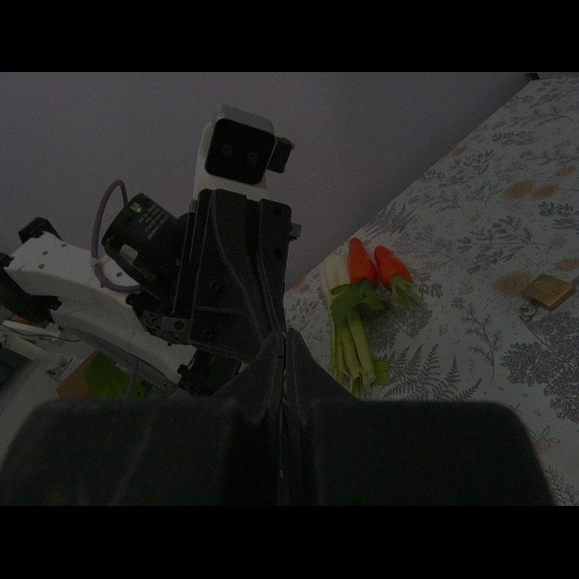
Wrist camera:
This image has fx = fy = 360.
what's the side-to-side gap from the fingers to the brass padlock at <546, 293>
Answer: Right by 0.265 m.
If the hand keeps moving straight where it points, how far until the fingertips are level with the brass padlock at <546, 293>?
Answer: 0.153 m.
